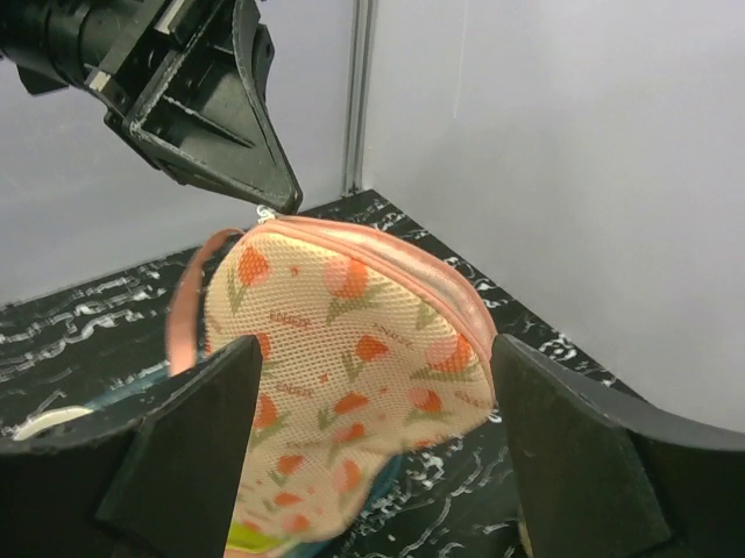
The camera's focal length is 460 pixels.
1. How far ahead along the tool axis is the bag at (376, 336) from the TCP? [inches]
1.9 in.
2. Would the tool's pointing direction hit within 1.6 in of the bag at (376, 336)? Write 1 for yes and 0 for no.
0
